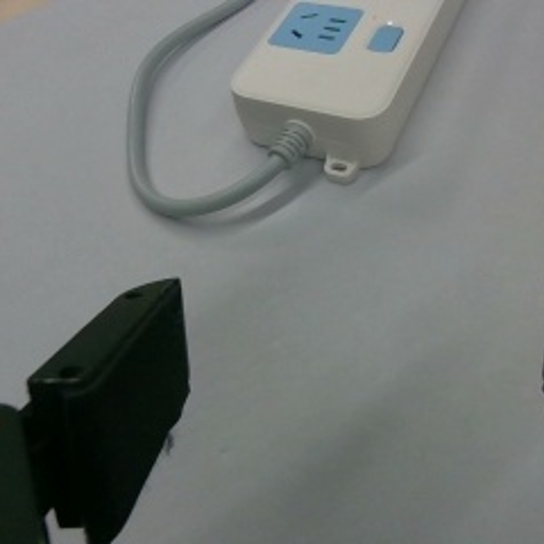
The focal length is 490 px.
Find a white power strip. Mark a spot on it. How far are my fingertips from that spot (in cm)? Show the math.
Where the fingertips would meet: pixel (370, 305), depth: about 11.4 cm
White power strip: pixel (334, 73), depth: about 20.1 cm
Ahead = object depth - fingertip depth = 20.1 - 11.4 = 8.7 cm
Right of the fingertips: about -0.7 cm
Down from the fingertips: about -8.9 cm
Distance = sqrt(ahead^2 + right^2 + down^2) = sqrt(8.7^2 + (-0.7)^2 + (-8.9)^2) = 12.5 cm
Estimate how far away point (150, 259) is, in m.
0.20
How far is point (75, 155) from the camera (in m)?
0.24
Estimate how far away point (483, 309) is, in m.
0.17
